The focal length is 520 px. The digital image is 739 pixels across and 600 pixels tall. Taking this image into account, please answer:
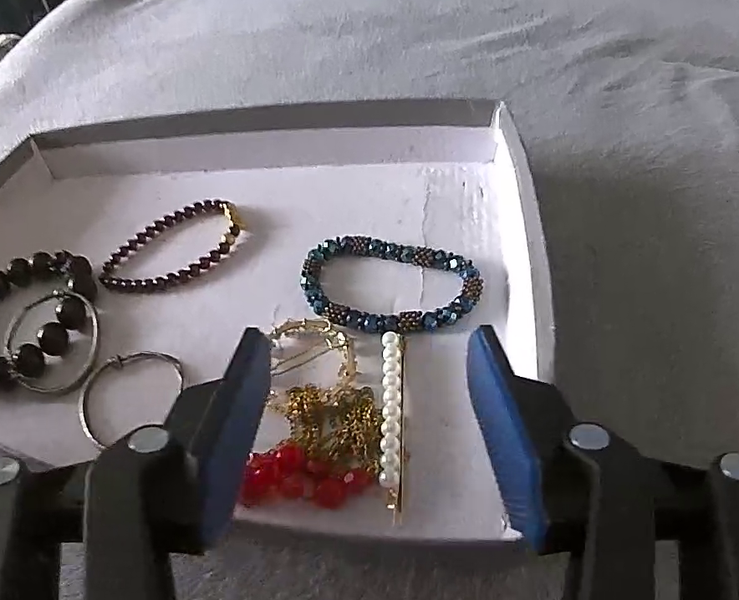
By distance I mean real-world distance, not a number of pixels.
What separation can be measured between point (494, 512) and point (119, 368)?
148 millimetres

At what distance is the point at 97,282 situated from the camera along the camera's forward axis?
22.2 centimetres

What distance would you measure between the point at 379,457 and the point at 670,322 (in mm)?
119

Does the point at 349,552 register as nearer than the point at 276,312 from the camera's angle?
Yes

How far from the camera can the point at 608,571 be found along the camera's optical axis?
54 mm

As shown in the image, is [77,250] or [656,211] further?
[77,250]

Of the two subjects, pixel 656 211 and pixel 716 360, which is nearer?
pixel 716 360

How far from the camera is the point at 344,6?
0.44m

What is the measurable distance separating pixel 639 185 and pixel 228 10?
1.522ft

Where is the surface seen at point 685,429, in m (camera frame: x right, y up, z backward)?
(0.104, -0.047, -0.145)

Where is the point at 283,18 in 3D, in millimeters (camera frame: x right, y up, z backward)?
(-83, 267, -436)

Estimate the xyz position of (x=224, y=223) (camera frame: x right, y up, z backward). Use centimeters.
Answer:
(-6.9, 3.5, -23.8)

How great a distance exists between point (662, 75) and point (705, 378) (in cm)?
25.4

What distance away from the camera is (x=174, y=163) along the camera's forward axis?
26.7 centimetres

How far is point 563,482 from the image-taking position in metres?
0.07

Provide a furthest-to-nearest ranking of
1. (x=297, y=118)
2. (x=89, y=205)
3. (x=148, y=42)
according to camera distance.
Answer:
(x=148, y=42) → (x=89, y=205) → (x=297, y=118)

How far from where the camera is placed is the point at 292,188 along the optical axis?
24.7 cm

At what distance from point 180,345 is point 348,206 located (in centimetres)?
9.8

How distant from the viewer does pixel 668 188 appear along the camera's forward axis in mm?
221

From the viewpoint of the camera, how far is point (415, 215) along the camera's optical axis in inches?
8.83

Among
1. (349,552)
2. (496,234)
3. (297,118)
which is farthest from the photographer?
(297,118)

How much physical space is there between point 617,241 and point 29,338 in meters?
0.27

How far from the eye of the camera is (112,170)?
27.7cm
